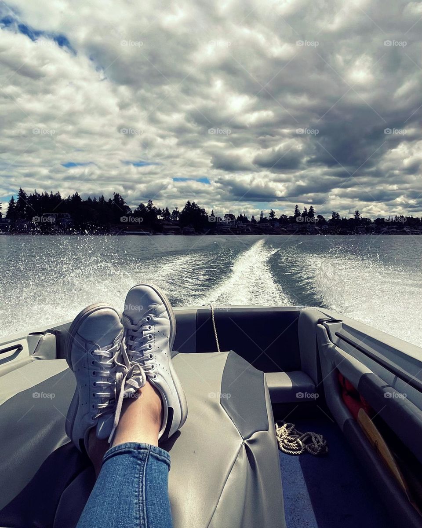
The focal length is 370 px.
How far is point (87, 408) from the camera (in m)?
0.49
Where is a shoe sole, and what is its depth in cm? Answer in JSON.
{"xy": [171, 367], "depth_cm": 59.5}
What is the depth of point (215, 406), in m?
0.56
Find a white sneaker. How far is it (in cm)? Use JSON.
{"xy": [153, 351], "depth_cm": 61.7}
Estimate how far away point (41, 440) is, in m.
0.49
